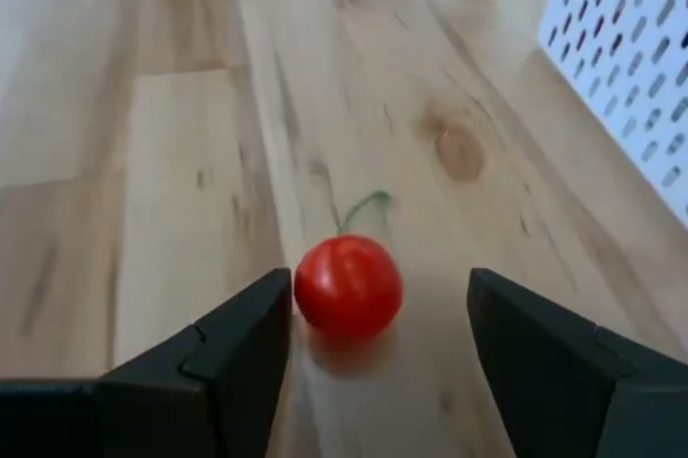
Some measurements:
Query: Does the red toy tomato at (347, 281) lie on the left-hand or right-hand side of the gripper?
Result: Left.
